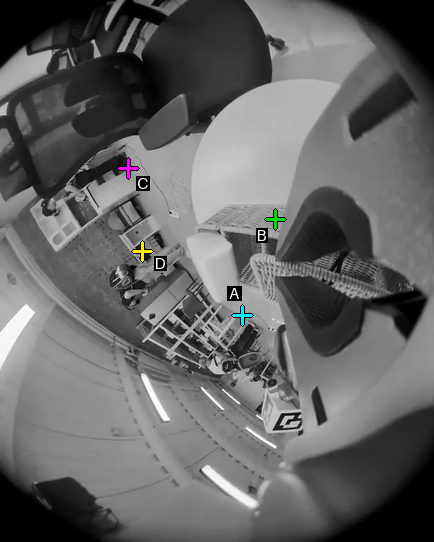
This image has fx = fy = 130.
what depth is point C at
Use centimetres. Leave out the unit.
159.2
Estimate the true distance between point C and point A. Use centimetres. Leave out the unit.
366.6
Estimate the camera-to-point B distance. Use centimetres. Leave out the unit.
16.0
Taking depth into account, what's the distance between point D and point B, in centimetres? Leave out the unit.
310.6
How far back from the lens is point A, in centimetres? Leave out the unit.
273.9
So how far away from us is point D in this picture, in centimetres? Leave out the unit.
271.9
